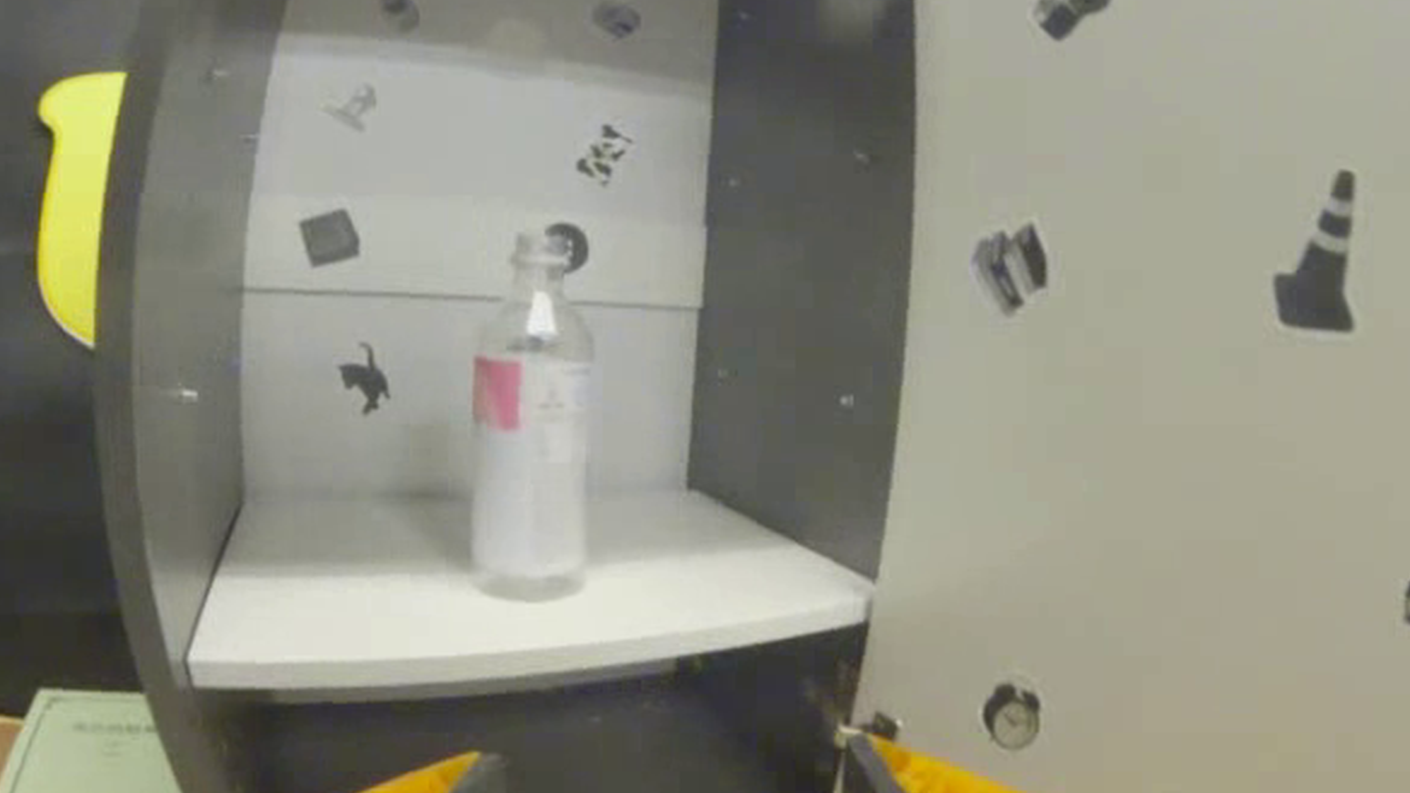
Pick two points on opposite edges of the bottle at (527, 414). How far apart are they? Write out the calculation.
True size ≈ 6.2 cm
Endpoints: (472, 414), (590, 416)
Apparent size = √((590 - 472)² + (416 - 414)²) = 118 px
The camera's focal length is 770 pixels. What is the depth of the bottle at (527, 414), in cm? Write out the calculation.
Distance = focal length · true size / apparent size = 770 · 6.2 / 118 = 40.5 cm
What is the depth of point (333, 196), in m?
0.535
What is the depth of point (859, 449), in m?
0.454
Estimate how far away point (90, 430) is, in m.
0.599
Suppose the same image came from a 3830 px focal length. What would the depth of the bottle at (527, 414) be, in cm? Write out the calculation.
Distance = focal length · true size / apparent size = 3830 · 6.2 / 118 = 201.2 cm
